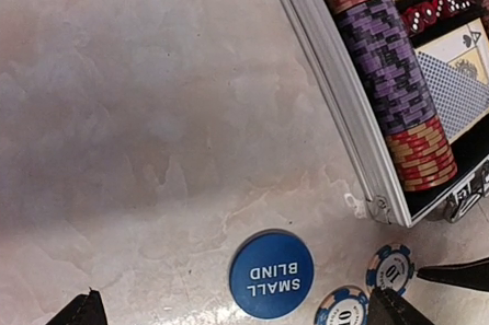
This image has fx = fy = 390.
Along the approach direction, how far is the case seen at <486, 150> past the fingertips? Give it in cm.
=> 12.1
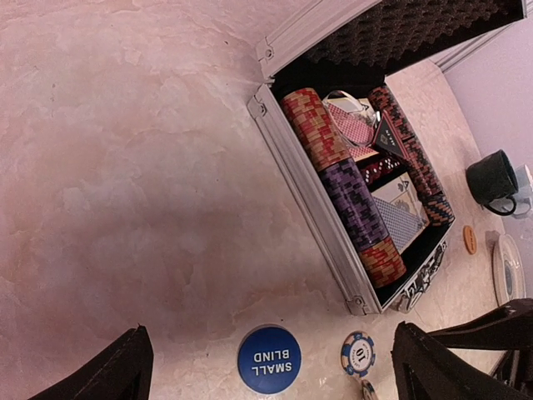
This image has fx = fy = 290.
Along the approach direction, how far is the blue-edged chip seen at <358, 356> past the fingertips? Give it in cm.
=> 7.6
